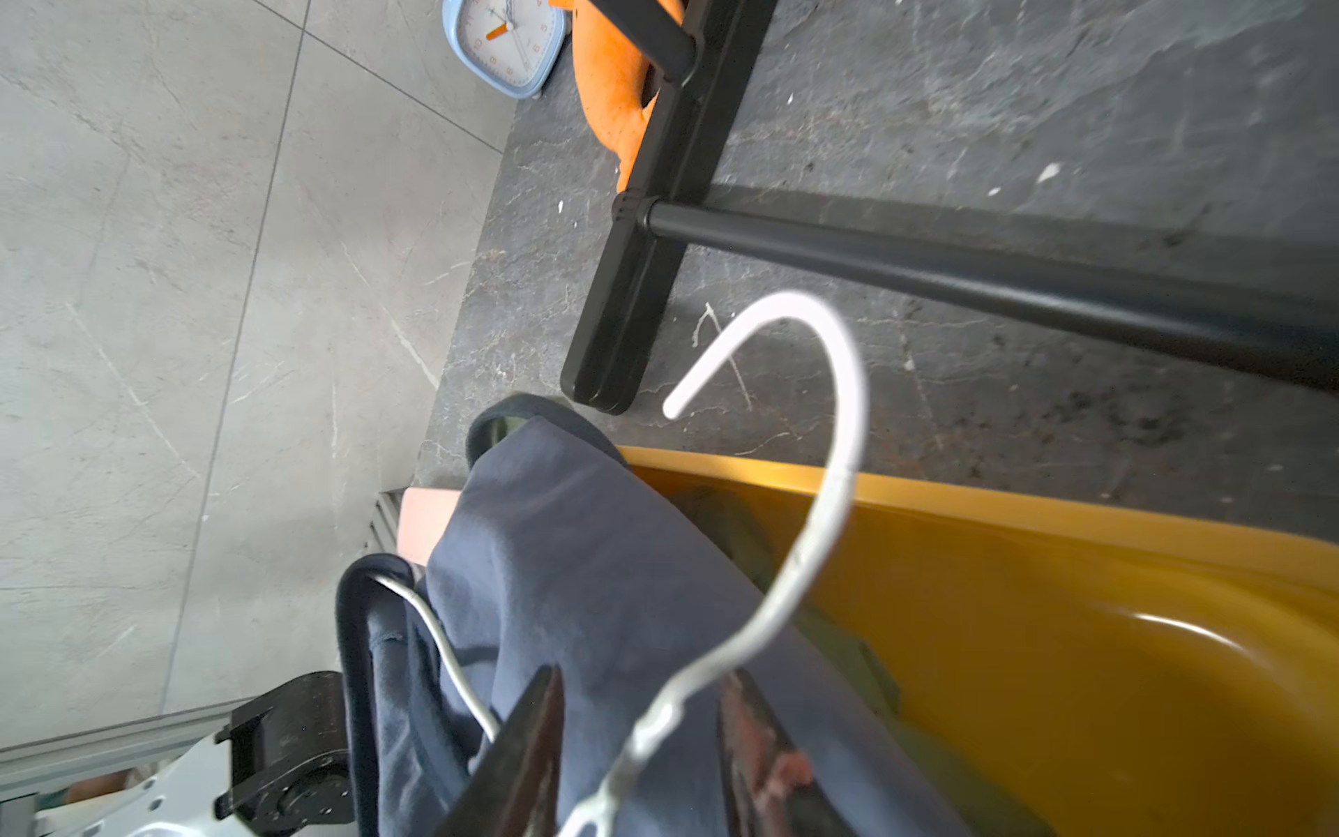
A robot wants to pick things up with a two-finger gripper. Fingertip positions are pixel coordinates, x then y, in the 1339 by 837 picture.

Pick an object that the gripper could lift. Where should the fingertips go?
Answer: [[736, 307], [757, 360]]

